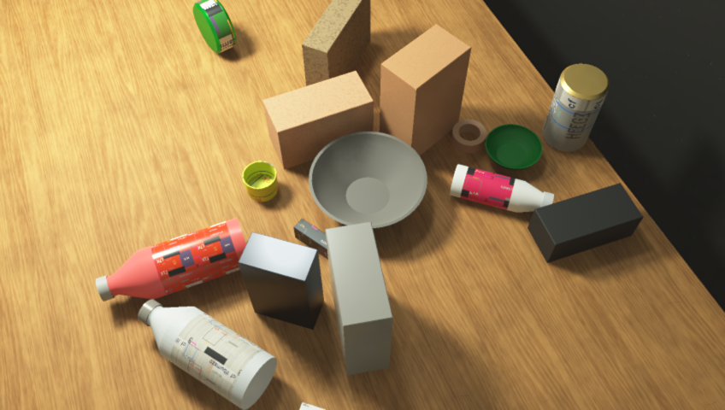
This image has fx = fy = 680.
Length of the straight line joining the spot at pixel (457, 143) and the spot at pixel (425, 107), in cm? 11.0
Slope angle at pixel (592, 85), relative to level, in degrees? 0
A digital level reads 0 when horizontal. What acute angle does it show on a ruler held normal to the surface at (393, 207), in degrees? 51
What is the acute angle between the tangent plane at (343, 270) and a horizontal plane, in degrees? 0
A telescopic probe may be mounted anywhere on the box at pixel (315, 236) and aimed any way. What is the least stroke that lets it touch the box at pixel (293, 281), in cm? 5.6
